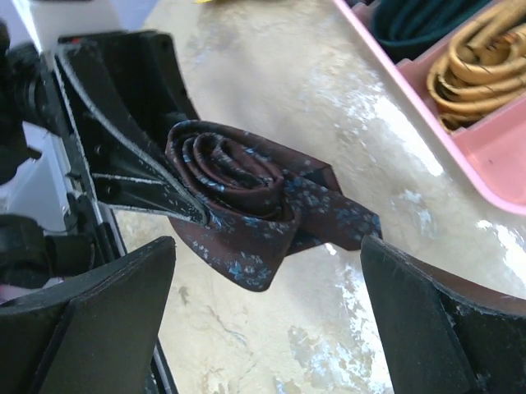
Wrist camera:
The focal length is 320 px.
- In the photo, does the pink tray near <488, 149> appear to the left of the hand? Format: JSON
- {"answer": false}
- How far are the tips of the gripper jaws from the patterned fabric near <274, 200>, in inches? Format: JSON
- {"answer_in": 1.5}
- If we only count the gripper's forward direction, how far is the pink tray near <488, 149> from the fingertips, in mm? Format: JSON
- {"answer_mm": 102}
